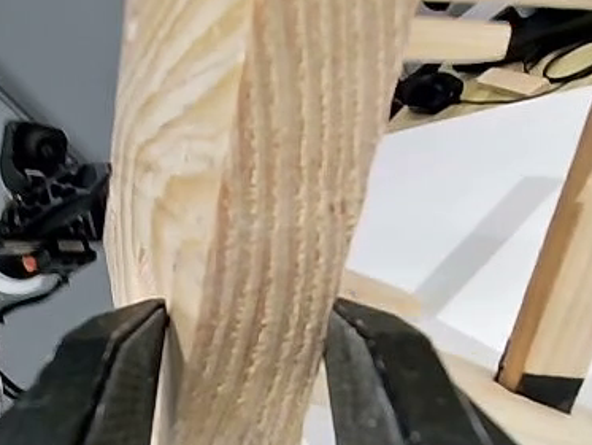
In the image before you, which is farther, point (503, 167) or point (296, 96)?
point (503, 167)

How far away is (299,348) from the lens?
0.095 meters

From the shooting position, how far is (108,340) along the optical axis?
73 mm

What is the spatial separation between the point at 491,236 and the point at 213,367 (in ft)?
1.261

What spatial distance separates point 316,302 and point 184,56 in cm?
6.3

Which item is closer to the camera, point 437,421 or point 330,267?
point 437,421

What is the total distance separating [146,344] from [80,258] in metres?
0.272

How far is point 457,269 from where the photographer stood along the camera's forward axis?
0.424m

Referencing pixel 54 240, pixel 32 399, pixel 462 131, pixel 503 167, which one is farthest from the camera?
pixel 462 131

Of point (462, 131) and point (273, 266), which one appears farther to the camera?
point (462, 131)

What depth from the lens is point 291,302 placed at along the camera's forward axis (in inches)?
3.64

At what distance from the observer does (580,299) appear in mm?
162

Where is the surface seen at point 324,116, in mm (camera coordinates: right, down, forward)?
(5, -19, 90)

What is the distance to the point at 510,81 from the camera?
2.068 feet

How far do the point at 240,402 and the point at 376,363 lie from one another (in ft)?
0.123

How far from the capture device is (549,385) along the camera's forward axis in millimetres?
166

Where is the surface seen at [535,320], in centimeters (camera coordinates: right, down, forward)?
(7.7, 3.2, 16.3)

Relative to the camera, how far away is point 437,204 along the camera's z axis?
0.523 metres

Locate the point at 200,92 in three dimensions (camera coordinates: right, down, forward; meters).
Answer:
(-0.020, -0.026, 0.100)

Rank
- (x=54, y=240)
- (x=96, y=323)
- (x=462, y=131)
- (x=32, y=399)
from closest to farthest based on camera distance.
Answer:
(x=32, y=399) → (x=96, y=323) → (x=54, y=240) → (x=462, y=131)

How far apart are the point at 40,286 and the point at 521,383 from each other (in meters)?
0.315

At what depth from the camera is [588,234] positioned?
0.159 metres
